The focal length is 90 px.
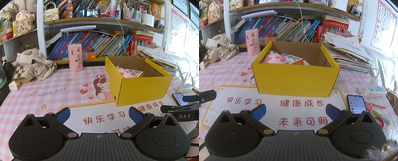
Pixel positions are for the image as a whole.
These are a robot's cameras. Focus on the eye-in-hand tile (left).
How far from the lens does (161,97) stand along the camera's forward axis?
35.9cm

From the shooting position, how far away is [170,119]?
0.070 meters

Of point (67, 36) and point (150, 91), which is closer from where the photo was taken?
point (150, 91)

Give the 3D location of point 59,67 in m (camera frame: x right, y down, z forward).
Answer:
(-0.287, -0.130, 0.604)

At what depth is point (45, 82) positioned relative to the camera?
44.7 cm

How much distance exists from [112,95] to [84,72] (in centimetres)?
25.6

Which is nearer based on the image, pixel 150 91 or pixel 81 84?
pixel 150 91

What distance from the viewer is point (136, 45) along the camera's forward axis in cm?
71.3

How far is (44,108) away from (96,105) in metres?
0.200

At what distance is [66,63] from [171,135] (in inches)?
26.54

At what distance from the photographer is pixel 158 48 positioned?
25.72 inches

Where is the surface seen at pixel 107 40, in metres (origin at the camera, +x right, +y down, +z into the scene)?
(0.056, -0.333, 0.630)

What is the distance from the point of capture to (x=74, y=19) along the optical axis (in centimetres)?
44.3

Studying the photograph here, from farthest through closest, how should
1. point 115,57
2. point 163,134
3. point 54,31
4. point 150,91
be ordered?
1. point 54,31
2. point 115,57
3. point 150,91
4. point 163,134

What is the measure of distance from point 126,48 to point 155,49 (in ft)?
0.844

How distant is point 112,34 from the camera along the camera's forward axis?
0.634m

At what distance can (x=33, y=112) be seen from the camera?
0.277 m
